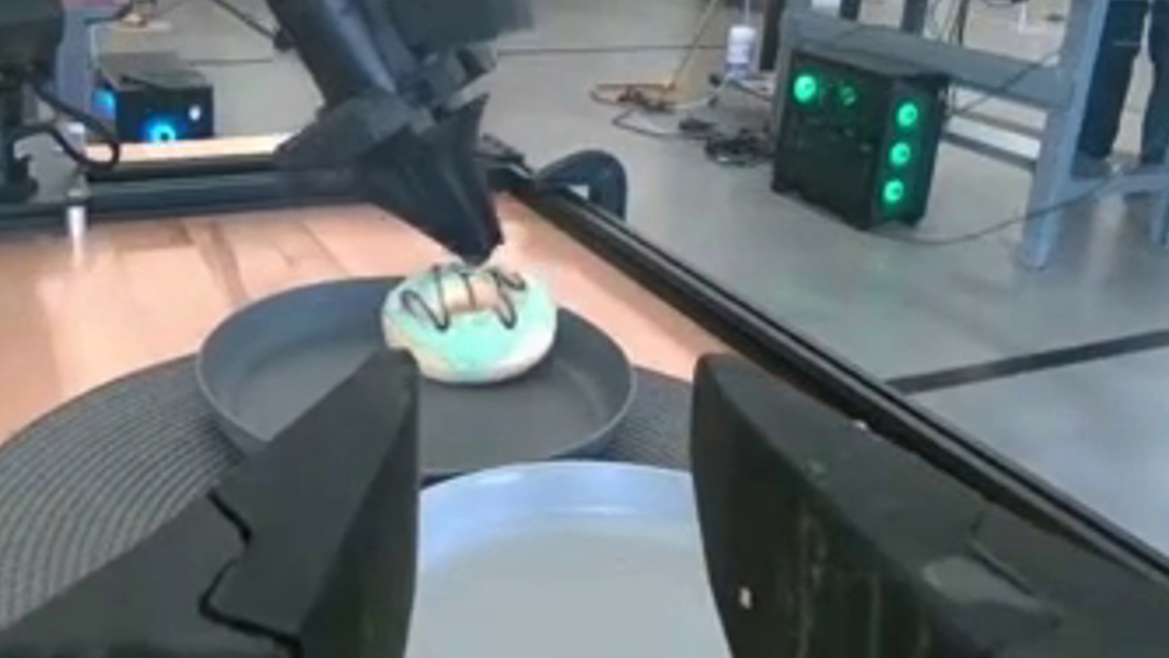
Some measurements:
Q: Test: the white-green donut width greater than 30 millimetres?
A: yes
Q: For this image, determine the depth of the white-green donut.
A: 524 millimetres
